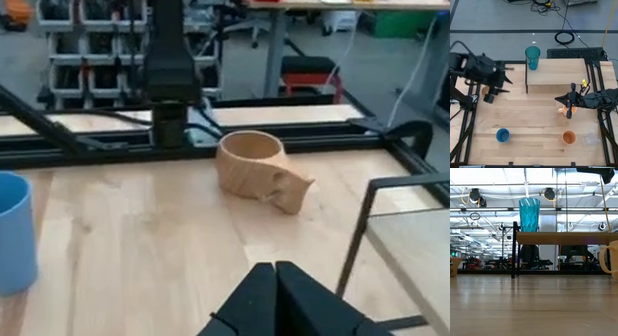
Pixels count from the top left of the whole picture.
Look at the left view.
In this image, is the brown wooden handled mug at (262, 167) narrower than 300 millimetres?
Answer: Yes
